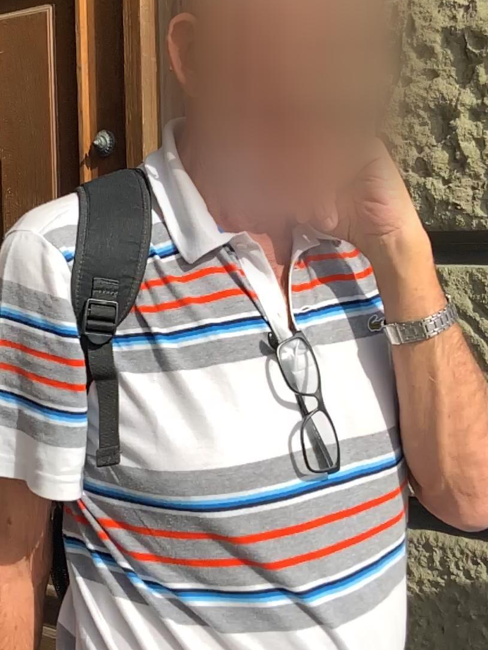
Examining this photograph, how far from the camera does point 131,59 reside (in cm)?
207

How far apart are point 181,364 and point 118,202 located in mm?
164

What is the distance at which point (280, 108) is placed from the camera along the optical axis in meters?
0.86

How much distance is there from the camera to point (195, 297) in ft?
2.94

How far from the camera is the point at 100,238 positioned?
2.86ft

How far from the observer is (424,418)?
0.93m

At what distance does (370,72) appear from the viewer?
1.84 meters

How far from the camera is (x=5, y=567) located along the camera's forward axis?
1.00 m

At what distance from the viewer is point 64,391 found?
854mm

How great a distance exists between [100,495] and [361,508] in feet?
0.80

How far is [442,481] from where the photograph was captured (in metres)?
0.94

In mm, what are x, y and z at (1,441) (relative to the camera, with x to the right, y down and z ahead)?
(-239, 115, 943)

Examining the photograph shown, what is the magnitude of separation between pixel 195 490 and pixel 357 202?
0.29 m

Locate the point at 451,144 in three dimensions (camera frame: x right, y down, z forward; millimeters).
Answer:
(377, -329, 1766)

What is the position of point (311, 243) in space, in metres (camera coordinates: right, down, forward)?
(0.07, -0.08, 0.93)
